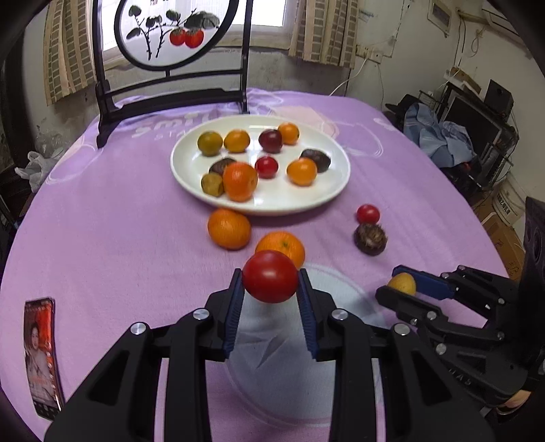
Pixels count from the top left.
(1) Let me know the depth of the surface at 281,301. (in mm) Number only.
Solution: 110
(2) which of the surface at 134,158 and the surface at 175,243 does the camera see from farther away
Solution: surface at 134,158
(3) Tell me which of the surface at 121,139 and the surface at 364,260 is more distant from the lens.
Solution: surface at 121,139
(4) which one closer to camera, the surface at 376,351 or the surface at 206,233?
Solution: surface at 376,351
